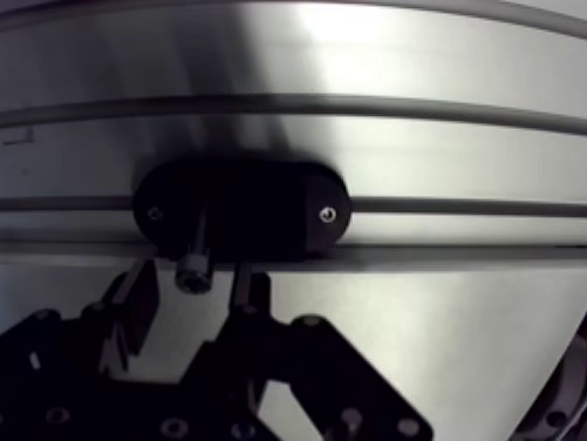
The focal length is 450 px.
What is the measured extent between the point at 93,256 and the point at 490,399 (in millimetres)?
285

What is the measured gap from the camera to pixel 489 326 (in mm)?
249

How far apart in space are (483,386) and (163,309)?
221mm

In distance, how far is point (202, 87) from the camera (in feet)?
0.61

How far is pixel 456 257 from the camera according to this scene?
9.04 inches

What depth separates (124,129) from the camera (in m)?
0.19

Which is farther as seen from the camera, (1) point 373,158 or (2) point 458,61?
(1) point 373,158

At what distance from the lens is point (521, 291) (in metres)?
0.23

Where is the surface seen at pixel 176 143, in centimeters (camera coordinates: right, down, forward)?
(-5.3, -3.5, 20.0)

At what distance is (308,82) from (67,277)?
0.17 meters

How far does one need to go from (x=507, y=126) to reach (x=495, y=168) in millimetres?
23

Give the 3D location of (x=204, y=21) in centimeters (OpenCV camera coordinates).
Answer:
(-3.6, -8.2, 17.0)

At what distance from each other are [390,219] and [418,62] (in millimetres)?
80

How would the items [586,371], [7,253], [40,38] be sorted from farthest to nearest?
[586,371], [7,253], [40,38]

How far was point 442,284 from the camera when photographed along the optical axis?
0.756ft

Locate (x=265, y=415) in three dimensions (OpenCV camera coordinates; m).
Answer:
(-0.019, 0.135, 0.290)

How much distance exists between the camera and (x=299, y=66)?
18.1 cm

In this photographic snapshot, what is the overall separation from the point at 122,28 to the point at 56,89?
0.145 feet

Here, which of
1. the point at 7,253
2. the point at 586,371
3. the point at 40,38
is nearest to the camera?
the point at 40,38

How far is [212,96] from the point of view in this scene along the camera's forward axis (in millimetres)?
193

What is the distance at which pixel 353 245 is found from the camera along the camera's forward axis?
9.08 inches

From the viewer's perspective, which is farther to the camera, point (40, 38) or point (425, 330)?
point (425, 330)

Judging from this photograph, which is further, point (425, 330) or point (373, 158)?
point (425, 330)
